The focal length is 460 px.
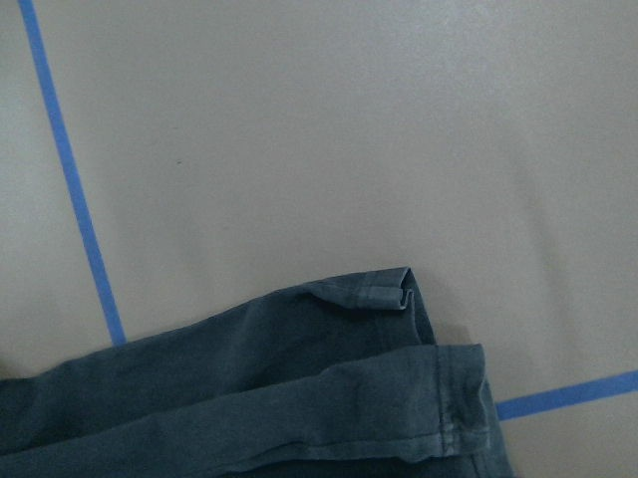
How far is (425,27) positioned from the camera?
0.820 ft

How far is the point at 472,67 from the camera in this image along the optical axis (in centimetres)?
24.5

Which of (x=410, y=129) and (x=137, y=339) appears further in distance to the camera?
(x=137, y=339)

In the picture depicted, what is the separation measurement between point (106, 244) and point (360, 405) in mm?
180

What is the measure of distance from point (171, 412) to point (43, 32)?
25.3cm

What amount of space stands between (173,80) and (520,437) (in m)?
0.279

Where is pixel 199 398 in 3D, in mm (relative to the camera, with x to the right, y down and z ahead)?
(-69, 93, 266)

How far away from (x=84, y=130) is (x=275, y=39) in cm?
13.3

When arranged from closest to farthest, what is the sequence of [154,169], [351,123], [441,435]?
[441,435] → [351,123] → [154,169]

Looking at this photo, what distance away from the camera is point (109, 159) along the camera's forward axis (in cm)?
28.6

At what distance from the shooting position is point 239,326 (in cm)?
25.9

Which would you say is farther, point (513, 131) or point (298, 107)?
point (298, 107)

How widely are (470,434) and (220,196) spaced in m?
0.185

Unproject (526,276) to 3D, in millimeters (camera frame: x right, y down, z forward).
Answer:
(107, 20, 238)

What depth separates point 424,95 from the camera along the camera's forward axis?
250mm

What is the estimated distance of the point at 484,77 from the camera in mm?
244

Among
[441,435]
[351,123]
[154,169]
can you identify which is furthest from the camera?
[154,169]

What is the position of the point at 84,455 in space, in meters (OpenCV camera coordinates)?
(-0.140, 0.130, 0.272)

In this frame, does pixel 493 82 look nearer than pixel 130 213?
Yes

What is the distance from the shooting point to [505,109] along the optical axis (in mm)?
241

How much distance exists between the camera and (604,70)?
0.232 meters

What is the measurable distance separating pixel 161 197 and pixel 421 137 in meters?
0.156

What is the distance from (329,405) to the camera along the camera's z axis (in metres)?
0.246
